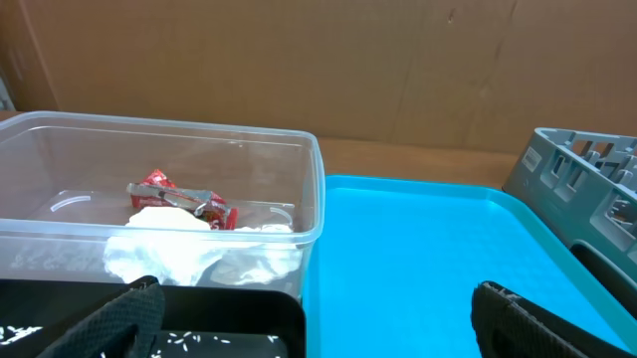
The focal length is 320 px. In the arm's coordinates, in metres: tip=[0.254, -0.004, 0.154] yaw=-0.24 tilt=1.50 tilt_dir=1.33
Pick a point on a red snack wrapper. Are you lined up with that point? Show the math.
Red snack wrapper: at (155, 192)
Where the gripper would land if it went straight down: below the image
Offset right in the image ≈ -0.164 m
Offset up in the image ≈ 0.224 m
Image right, in the arm's axes = (cos(yaw), sin(yaw)) = (cos(-0.24), sin(-0.24)) = (0.971, -0.238)
Image up, in the arm's axes = (-sin(yaw), cos(yaw)) = (0.238, 0.971)
Move = offset right * image right + offset up * image up = -0.164 * (0.971, -0.238) + 0.224 * (0.238, 0.971) = (-0.106, 0.257) m
Target = tip + move = (0.254, -0.004) + (-0.106, 0.257) = (0.148, 0.253) m
Length of the move = sqrt((-0.106)^2 + 0.257^2) = 0.278 m
Lined up (within 0.02 m)? 0.278 >= 0.02, so no
